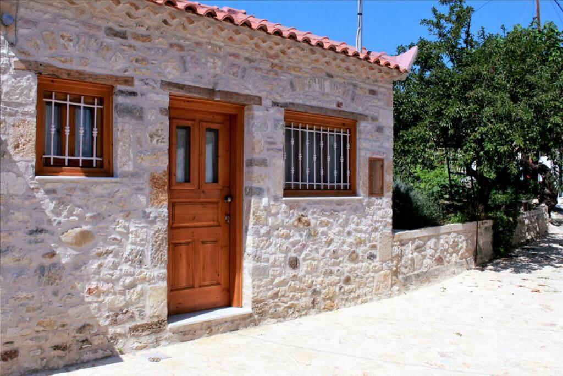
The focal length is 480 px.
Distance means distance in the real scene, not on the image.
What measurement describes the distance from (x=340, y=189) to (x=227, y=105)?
82.4 inches

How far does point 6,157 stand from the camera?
3.77m

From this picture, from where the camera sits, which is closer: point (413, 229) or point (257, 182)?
point (257, 182)

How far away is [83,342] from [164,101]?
2.30 metres

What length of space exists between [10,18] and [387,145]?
4879 millimetres

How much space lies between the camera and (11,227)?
12.4 feet

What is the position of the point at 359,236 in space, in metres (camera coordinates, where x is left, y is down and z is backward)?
(-1.05, 0.66, -6.44)

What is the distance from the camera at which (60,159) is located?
415cm

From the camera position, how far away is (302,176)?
6.06 metres

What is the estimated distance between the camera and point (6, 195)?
377 cm

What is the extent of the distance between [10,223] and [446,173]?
12.1 m

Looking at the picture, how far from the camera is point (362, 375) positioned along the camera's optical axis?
409 centimetres

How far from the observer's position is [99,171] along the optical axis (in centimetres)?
435

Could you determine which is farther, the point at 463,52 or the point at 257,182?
the point at 463,52

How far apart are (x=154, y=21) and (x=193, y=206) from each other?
1.89 meters

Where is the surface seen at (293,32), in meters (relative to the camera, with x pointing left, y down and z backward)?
(-0.13, -1.73, -5.31)

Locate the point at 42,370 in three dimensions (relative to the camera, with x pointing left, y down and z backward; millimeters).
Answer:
(1951, 1487, -3877)

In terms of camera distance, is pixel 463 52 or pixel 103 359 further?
pixel 463 52

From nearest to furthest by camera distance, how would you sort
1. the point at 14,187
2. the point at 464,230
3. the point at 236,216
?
the point at 14,187
the point at 236,216
the point at 464,230

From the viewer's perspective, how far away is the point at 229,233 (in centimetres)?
544

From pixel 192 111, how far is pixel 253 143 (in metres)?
0.75

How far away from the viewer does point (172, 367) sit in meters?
4.06

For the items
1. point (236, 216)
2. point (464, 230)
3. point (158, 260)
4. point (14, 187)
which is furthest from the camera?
point (464, 230)
